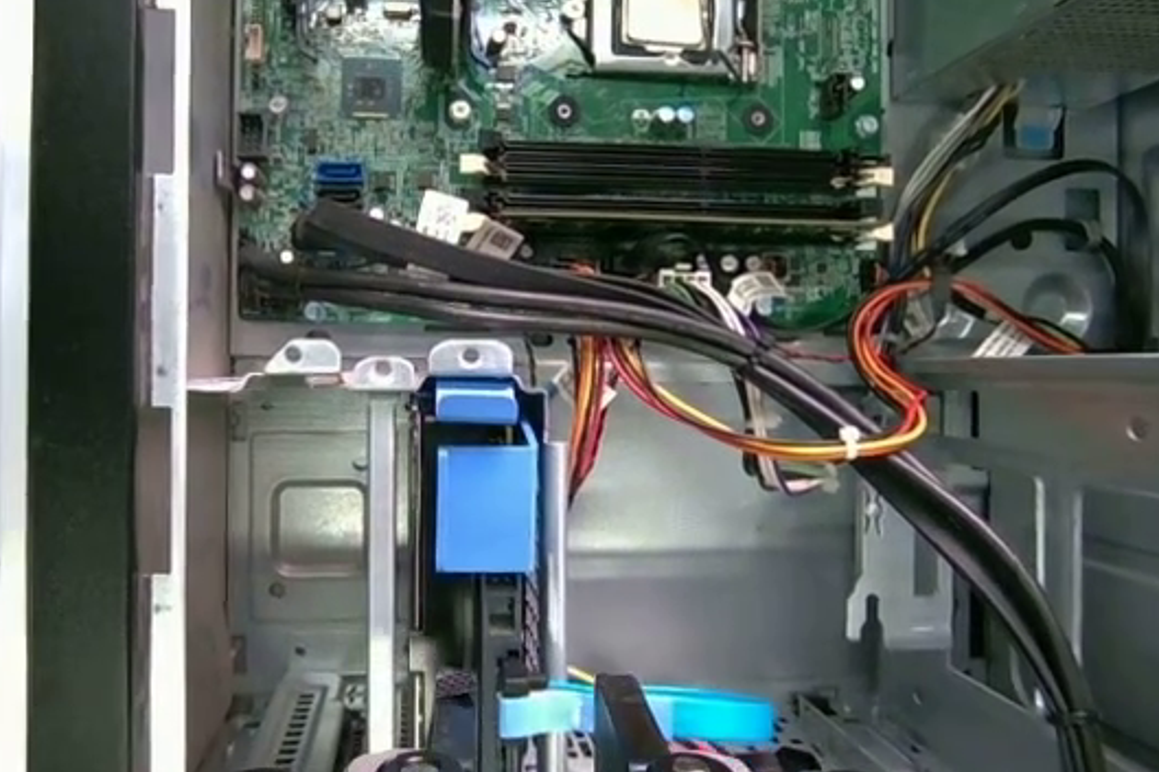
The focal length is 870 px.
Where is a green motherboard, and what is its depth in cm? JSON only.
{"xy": [345, 97], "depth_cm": 31.9}
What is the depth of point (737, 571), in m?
0.347
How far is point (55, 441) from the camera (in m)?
0.157
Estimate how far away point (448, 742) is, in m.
0.127
